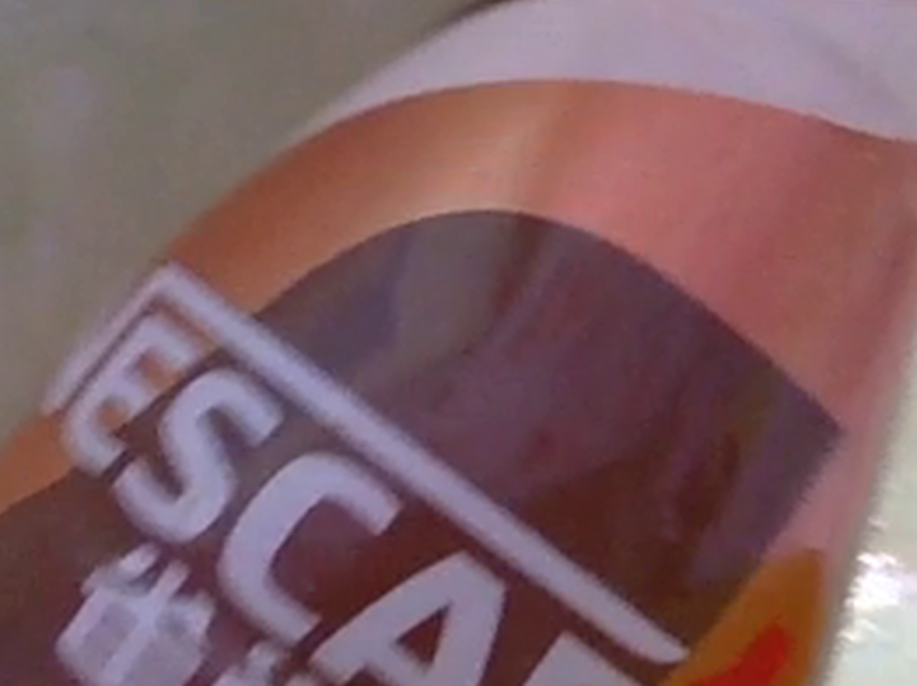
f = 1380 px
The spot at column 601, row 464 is fifty-three millimetres above the table.
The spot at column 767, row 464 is fifty-one millimetres above the table.
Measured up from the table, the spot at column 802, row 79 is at forty-one millimetres.
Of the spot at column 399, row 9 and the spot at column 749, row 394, the spot at column 399, row 9 is lower.
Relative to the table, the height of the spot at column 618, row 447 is fifty-three millimetres.
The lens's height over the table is one hundred twenty millimetres.
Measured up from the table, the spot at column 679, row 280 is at forty-eight millimetres.
